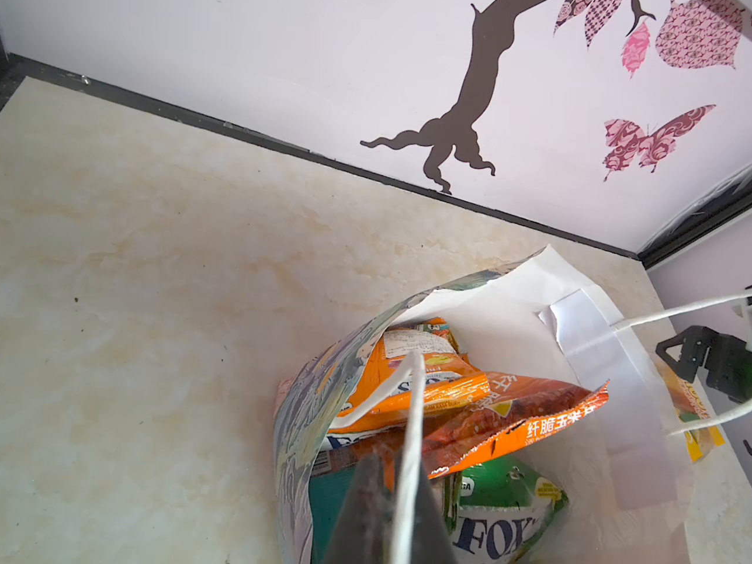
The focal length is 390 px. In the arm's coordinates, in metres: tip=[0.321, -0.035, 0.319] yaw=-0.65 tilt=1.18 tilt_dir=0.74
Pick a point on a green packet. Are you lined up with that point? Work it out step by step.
Green packet: pixel (510, 501)
Spot straight below the gripper: (227, 557)
Error right in the picture ≈ 0.135 m
Error up in the picture ≈ 0.019 m
Picture right, in the arm's axes = (cos(yaw), sin(yaw)) = (cos(-0.65), sin(-0.65)) = (0.796, -0.605)
Picture up, in the arm's axes = (-sin(yaw), cos(yaw)) = (0.605, 0.796)
Move = error right * picture right + error up * picture up = 0.135 * (0.796, -0.605) + 0.019 * (0.605, 0.796) = (0.119, -0.067) m
New position = tip + move = (0.321, -0.035) + (0.119, -0.067) = (0.440, -0.102) m
Distance to move = sqrt(0.119^2 + (-0.067)^2) = 0.137 m
Lined up (within 0.02 m)? 0.137 >= 0.02, so no
